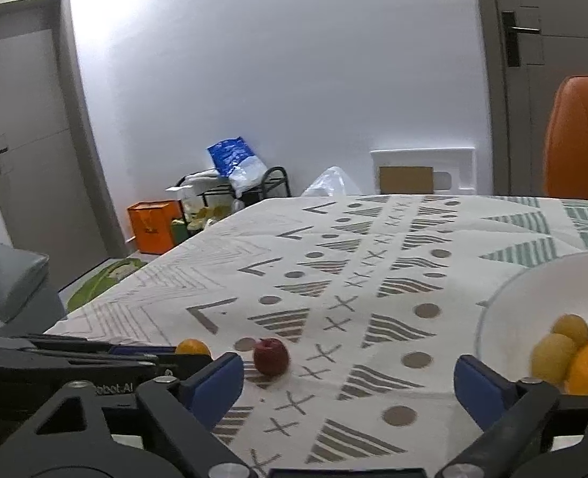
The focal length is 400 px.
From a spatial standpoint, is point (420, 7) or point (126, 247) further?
point (126, 247)

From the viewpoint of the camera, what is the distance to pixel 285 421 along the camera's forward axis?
21.0 centimetres

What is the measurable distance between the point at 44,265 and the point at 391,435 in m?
1.59

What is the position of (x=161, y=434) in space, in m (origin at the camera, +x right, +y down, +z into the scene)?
(-0.027, 0.037, 0.068)

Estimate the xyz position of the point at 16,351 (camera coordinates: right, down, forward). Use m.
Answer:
(-0.126, 0.046, 0.141)

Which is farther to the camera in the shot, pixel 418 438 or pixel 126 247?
pixel 126 247

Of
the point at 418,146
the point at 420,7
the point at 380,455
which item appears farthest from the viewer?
the point at 418,146

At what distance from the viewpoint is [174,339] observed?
1.000ft

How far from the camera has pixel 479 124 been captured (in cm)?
147.4

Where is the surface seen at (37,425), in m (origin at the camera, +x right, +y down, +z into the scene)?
(-0.056, 0.038, 0.065)

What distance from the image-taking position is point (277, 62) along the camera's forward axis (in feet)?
5.94

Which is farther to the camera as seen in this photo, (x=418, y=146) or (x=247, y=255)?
(x=418, y=146)

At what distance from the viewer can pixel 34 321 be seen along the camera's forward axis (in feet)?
4.36

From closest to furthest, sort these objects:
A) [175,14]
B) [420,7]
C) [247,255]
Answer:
[247,255], [420,7], [175,14]

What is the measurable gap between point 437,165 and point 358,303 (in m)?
1.48

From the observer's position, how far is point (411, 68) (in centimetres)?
152.2

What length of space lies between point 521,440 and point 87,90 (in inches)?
116.20

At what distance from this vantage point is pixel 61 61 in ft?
7.34

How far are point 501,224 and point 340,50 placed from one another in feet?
4.99

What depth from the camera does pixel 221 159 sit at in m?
1.94

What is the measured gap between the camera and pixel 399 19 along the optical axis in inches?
57.32

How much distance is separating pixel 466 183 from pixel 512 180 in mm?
204

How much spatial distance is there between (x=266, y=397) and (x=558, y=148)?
0.59 meters
